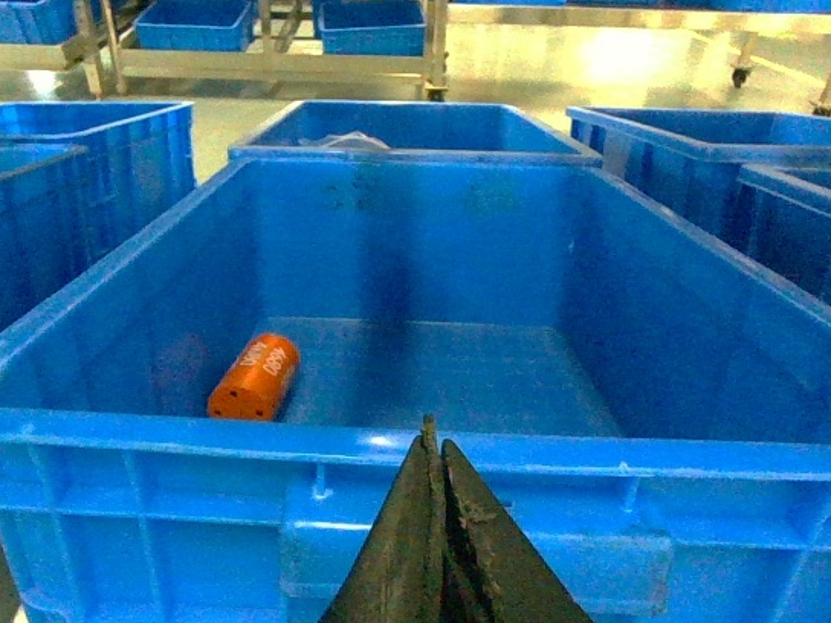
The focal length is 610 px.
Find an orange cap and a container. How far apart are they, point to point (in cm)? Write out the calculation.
Orange cap: pixel (251, 391), depth ≈ 41.5 cm
Container: pixel (611, 406), depth ≈ 45.1 cm
Offset in the image plane ≈ 26.0 cm
Depth offset = 45.1 - 41.5 = 3.6 cm
Distance = √(offset in the image plane² + depth offset²) = √(26.0² + 3.6²) = 26.2 cm
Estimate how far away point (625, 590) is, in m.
0.160
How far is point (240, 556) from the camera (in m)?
0.177
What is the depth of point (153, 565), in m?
0.177
